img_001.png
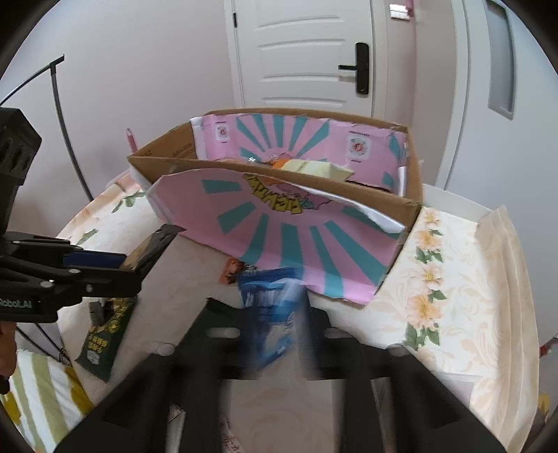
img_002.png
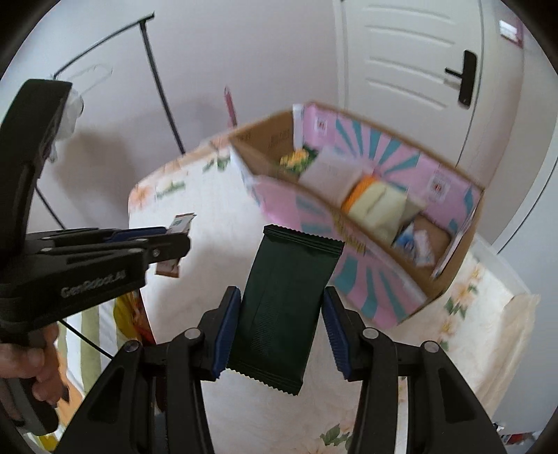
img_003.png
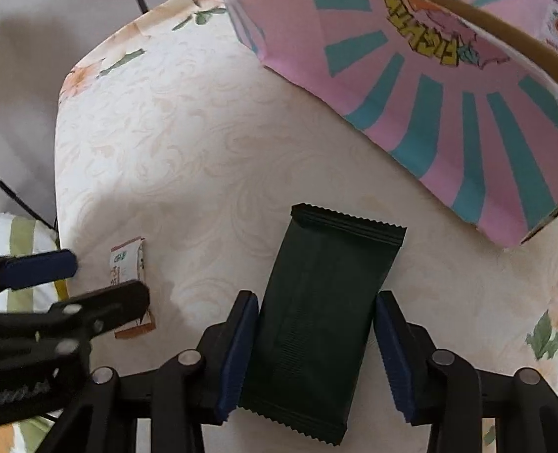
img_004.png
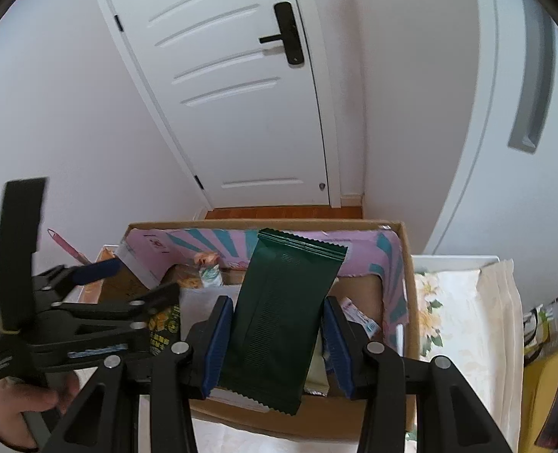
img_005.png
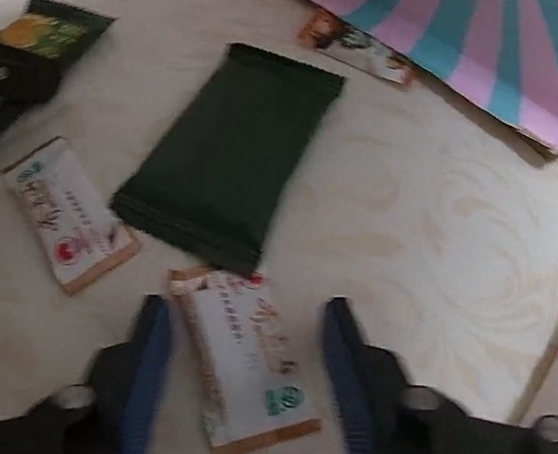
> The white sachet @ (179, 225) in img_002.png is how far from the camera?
15 cm.
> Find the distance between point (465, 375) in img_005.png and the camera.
13 cm.
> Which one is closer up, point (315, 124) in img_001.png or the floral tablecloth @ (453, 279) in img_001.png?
The floral tablecloth @ (453, 279) in img_001.png.
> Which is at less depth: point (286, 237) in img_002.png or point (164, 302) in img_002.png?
Point (286, 237) in img_002.png.
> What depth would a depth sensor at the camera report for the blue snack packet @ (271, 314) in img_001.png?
10 cm.
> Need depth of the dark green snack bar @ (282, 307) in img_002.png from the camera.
11 cm.
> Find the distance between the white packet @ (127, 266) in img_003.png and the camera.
16 cm.
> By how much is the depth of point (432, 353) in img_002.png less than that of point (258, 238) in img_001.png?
12 cm.
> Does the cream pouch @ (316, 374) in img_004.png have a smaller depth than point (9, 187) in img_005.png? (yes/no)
No.
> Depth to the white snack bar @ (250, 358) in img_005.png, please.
12 cm.
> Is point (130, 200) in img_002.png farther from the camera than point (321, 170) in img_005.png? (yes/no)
Yes.
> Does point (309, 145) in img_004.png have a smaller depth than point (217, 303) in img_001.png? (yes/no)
No.
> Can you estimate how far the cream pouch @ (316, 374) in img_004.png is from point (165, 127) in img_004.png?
124 cm.
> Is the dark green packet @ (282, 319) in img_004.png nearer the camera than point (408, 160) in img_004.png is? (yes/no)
Yes.
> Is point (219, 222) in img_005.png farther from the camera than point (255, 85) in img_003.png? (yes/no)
No.
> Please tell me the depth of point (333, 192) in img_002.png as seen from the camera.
24 cm.
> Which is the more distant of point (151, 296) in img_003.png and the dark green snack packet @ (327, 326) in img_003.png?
Point (151, 296) in img_003.png.
